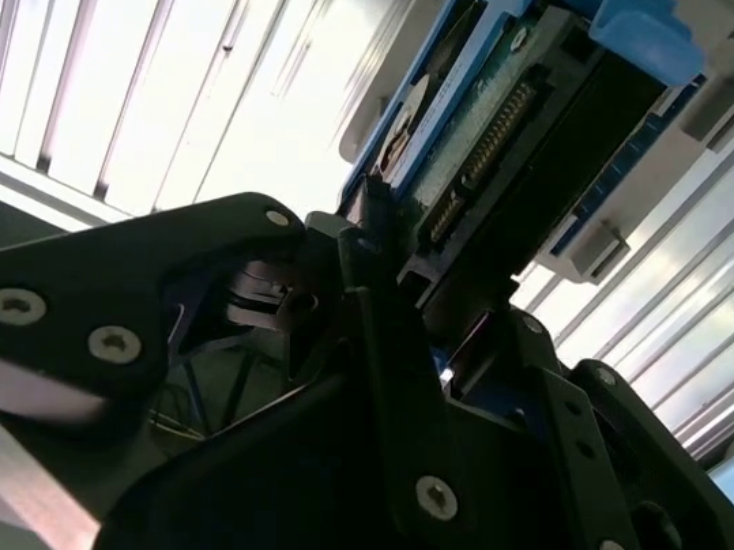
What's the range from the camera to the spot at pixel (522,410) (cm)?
10 centimetres

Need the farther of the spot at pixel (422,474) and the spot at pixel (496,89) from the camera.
The spot at pixel (496,89)

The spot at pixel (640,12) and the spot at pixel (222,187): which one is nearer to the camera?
The spot at pixel (640,12)

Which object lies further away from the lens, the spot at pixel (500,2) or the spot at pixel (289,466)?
The spot at pixel (500,2)

